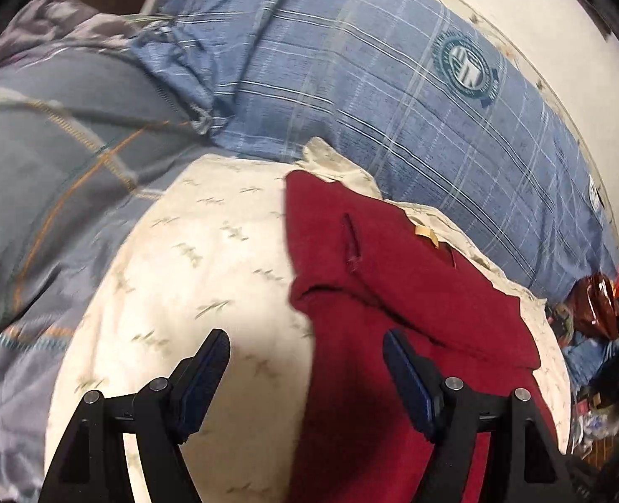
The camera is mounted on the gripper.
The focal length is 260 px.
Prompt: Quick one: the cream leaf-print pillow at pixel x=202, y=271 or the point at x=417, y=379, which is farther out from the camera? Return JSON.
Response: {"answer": "cream leaf-print pillow at pixel x=202, y=271"}

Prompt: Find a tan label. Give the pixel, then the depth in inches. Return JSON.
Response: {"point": [426, 232], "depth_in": 15}

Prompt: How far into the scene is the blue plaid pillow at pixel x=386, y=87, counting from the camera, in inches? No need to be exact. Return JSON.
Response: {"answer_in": 14}

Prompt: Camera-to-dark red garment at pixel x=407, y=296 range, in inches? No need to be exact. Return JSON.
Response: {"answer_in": 9}

